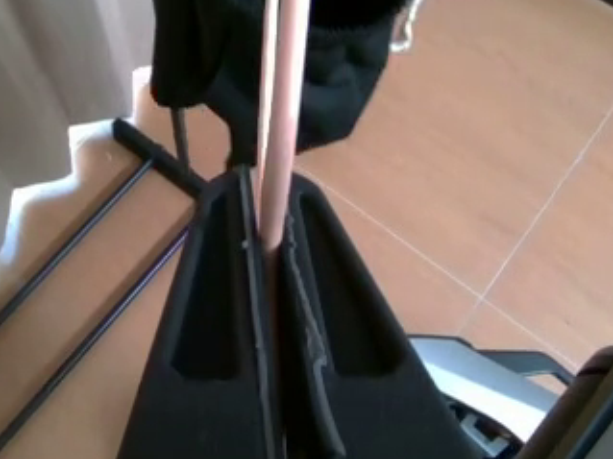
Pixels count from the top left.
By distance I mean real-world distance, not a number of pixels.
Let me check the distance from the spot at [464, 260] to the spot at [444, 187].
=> ~15.5 cm.
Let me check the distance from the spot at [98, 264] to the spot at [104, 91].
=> ~33.6 cm.
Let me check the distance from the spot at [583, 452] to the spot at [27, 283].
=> ~104.7 cm.
